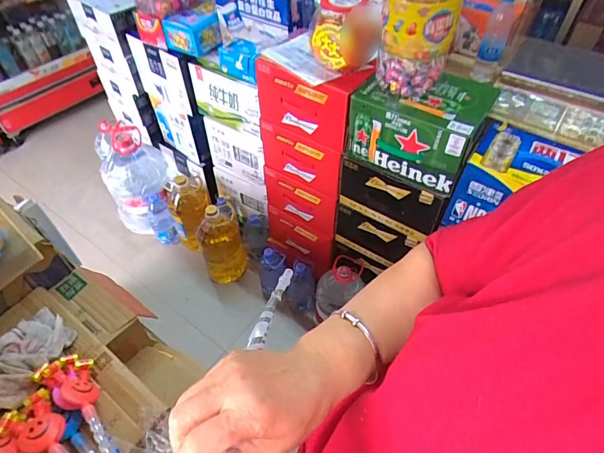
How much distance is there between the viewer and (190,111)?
1.471 meters

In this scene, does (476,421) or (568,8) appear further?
(568,8)

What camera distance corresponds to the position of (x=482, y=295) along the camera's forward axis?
0.267m

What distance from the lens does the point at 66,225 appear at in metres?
1.843

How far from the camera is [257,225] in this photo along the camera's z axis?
1531 millimetres

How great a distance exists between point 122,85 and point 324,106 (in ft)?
3.563

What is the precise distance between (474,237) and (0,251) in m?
0.729

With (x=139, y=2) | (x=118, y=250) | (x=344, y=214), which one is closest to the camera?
(x=344, y=214)

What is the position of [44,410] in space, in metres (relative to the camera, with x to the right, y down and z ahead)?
(-0.385, 0.275, 0.593)

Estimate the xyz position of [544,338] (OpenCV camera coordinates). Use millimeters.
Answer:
(125, 58, 204)

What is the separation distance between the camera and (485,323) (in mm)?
236

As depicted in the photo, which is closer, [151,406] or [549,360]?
[549,360]

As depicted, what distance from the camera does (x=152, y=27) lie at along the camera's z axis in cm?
133.0

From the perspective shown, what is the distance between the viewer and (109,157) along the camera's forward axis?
170.0 cm

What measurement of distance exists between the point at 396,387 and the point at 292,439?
8.3cm

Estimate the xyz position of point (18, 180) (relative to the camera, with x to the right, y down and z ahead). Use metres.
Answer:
(-1.505, -0.245, 2.112)

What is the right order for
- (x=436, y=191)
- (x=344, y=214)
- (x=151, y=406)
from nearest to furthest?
(x=151, y=406) → (x=436, y=191) → (x=344, y=214)

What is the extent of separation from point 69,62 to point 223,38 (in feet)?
5.268

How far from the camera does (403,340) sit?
350 millimetres

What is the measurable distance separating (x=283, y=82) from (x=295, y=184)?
31.9 cm

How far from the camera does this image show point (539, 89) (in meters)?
0.938

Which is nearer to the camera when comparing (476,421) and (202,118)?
(476,421)

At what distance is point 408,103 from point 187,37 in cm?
82.2
